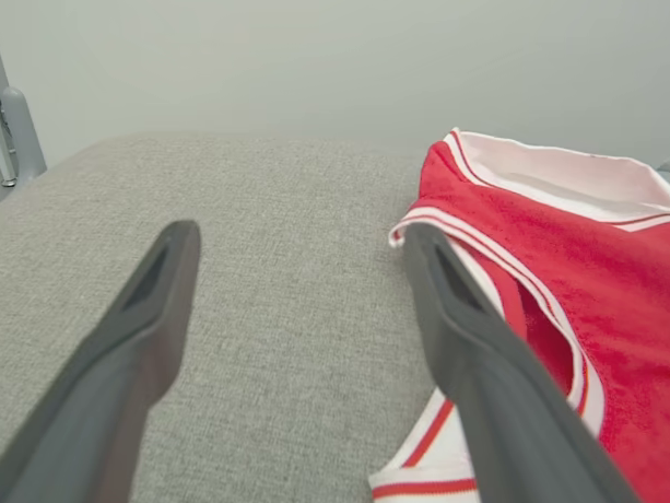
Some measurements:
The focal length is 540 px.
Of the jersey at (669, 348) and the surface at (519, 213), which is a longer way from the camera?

the surface at (519, 213)

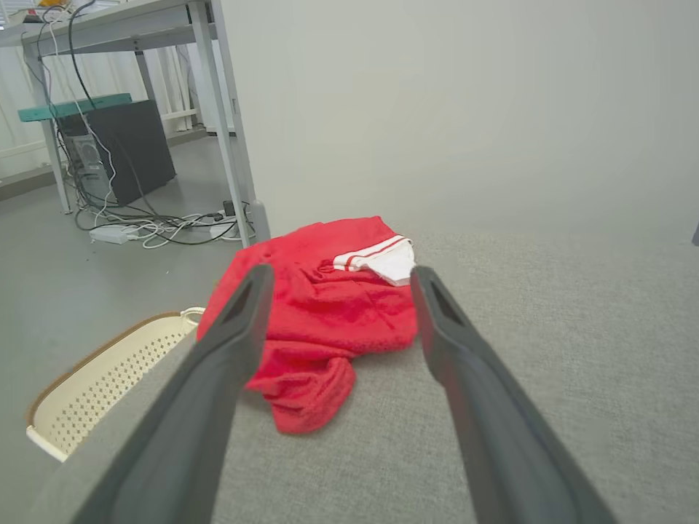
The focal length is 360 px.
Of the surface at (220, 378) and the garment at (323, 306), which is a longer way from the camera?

the garment at (323, 306)

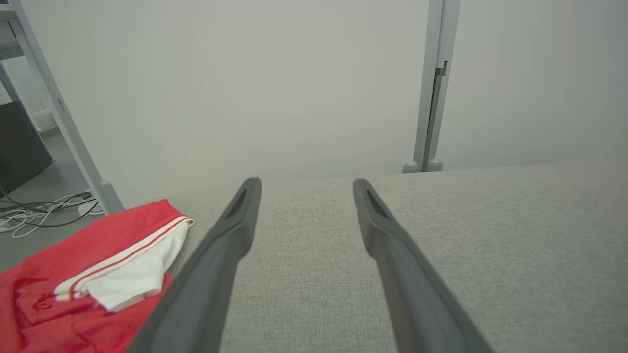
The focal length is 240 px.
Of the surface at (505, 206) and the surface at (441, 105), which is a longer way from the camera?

the surface at (441, 105)

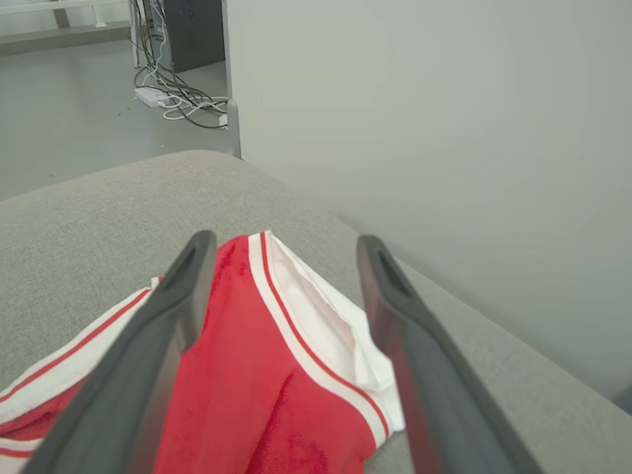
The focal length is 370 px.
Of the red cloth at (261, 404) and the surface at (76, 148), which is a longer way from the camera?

the surface at (76, 148)

